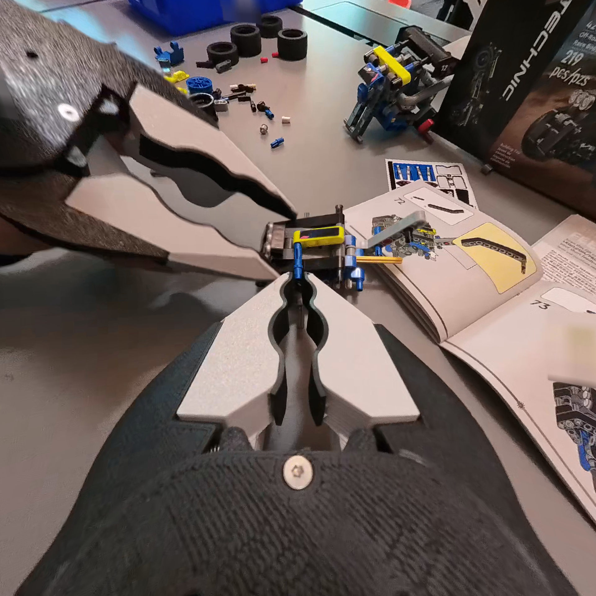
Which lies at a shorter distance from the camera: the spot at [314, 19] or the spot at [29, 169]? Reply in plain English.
Closer: the spot at [29, 169]

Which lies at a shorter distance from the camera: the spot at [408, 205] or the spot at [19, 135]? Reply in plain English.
Closer: the spot at [19, 135]

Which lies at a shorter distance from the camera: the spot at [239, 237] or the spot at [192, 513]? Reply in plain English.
Closer: the spot at [192, 513]

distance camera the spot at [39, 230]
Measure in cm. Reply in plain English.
Roughly 9.3 centimetres.

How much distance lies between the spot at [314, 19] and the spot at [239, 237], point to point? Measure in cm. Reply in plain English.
Roughly 52.7 centimetres.

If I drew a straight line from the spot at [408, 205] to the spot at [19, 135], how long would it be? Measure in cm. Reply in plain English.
Looks like 24.0 centimetres.

